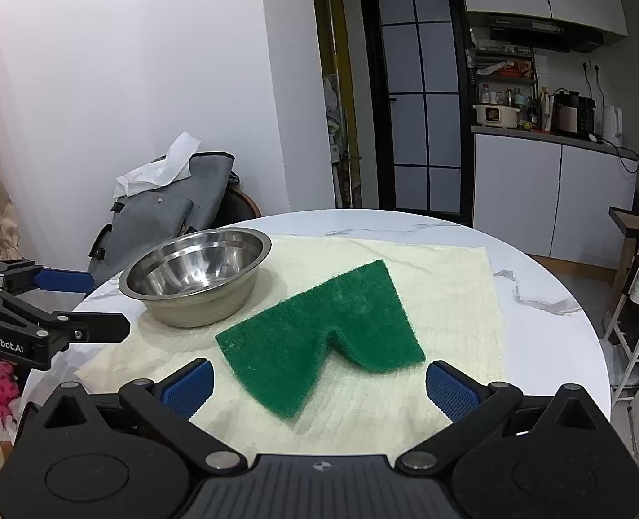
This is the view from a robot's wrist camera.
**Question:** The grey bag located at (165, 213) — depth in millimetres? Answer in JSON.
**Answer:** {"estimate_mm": 656}

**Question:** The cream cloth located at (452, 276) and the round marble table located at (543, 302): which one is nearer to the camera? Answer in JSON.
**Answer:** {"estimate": "round marble table"}

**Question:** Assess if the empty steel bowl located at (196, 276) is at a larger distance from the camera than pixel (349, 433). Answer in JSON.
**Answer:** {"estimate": true}

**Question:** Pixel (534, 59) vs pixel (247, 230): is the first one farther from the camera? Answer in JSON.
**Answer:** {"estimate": true}

